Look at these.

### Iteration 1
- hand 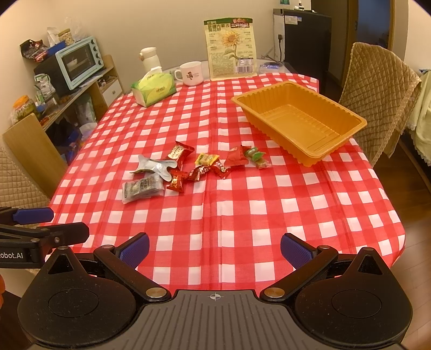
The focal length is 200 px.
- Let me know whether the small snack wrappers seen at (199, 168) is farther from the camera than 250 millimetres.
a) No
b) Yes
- b) Yes

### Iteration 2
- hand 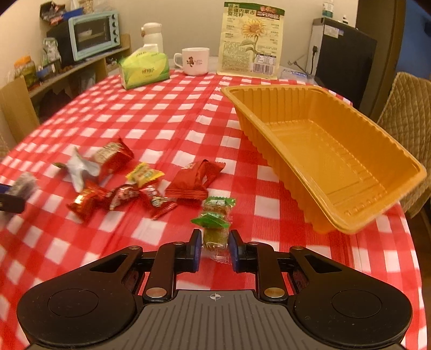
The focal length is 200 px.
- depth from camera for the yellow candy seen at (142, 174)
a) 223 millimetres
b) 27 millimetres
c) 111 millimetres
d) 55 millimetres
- a) 223 millimetres

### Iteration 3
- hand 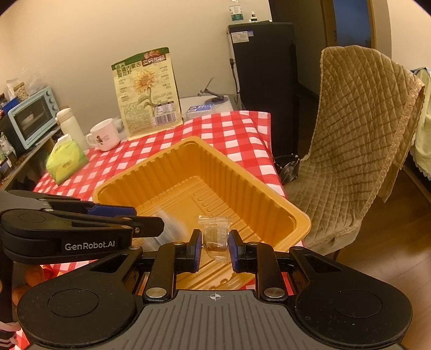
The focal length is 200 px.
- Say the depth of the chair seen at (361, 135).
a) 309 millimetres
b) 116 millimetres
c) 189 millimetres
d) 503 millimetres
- d) 503 millimetres

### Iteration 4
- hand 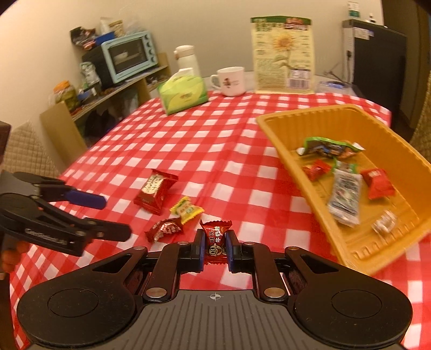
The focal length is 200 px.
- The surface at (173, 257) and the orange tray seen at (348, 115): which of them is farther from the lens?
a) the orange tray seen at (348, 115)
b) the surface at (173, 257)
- a) the orange tray seen at (348, 115)
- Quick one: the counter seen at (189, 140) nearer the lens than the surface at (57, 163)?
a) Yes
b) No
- a) Yes
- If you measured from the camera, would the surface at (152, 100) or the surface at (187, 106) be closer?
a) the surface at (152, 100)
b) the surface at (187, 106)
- b) the surface at (187, 106)
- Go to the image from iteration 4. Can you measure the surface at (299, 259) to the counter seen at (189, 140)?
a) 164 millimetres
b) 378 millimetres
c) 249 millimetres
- b) 378 millimetres
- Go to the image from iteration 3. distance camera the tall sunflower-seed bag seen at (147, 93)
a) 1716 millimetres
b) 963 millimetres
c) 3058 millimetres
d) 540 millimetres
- d) 540 millimetres
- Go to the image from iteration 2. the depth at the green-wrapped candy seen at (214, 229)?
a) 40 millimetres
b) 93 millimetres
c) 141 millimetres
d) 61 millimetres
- c) 141 millimetres
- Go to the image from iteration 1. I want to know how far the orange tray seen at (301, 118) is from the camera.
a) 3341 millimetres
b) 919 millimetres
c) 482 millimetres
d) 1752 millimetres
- c) 482 millimetres
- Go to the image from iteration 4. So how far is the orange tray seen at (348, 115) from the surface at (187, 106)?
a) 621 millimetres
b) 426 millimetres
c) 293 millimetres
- b) 426 millimetres
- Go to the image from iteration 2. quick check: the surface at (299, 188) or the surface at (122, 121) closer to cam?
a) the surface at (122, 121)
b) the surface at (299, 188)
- b) the surface at (299, 188)
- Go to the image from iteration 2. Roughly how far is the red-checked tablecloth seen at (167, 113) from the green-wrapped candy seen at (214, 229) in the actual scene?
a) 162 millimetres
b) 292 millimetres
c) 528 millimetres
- b) 292 millimetres
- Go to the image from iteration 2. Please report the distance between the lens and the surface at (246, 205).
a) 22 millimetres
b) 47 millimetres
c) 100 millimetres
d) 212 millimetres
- d) 212 millimetres
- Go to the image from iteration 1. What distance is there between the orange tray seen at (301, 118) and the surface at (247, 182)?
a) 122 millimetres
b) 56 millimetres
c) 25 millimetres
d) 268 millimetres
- d) 268 millimetres
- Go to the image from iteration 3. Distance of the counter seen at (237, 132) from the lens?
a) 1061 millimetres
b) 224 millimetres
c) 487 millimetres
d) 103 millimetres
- c) 487 millimetres
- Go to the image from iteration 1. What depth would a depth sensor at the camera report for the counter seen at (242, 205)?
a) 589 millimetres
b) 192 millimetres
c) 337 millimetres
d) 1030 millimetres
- c) 337 millimetres
